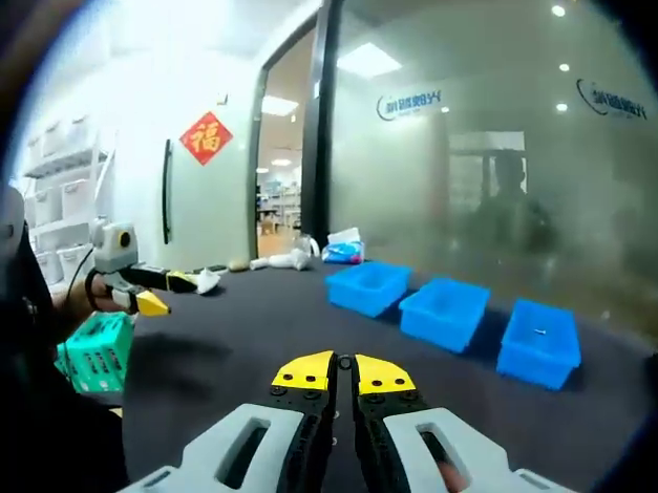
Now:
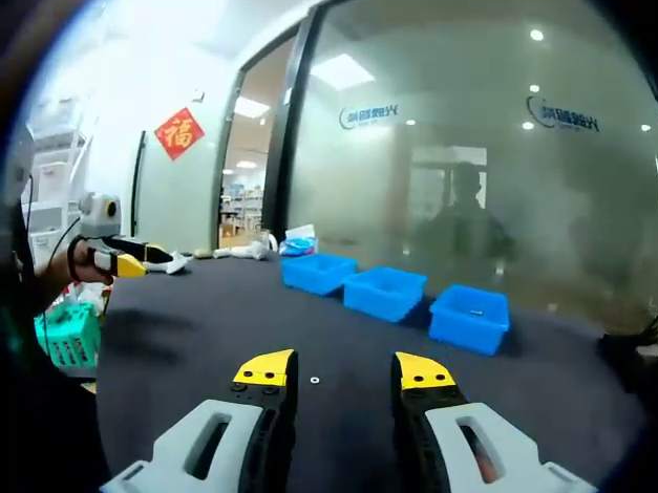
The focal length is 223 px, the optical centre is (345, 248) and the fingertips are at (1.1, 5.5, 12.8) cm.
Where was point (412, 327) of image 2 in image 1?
[478, 360]
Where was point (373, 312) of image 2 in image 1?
[434, 339]
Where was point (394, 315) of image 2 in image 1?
[458, 345]
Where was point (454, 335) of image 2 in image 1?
[522, 369]
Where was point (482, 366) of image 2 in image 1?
[548, 406]
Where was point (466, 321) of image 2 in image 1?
[536, 355]
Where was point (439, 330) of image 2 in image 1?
[506, 364]
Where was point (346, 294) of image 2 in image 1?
[404, 320]
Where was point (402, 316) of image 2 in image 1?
[466, 344]
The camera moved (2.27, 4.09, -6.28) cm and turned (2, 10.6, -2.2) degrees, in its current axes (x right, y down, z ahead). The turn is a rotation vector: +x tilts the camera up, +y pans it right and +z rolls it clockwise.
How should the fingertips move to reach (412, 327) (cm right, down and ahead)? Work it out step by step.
Match in image 1: (478, 360)
Lens distortion: too large to triangulate
Depth by eye: about 33.0 cm
Right of the camera: about 10.8 cm
Down from the camera: about 12.7 cm
From the fingertips = (right, down, depth) - fingertips = (10.8, 12.7, 33.0) - (1.1, 5.5, 12.8) = (9.7, 7.2, 20.2) cm
Between the fingers? no
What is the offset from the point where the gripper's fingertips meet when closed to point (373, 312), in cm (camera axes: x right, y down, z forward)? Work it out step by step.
Match in image 1: (434, 339)
Lens distortion: too large to triangulate
Depth by eye: about 36.6 cm
Right of the camera: about 4.6 cm
Down from the camera: about 10.8 cm
From the fingertips = (right, down, depth) - fingertips = (4.6, 10.8, 36.6) - (1.1, 5.5, 12.8) = (3.5, 5.3, 23.8) cm
Between the fingers? no
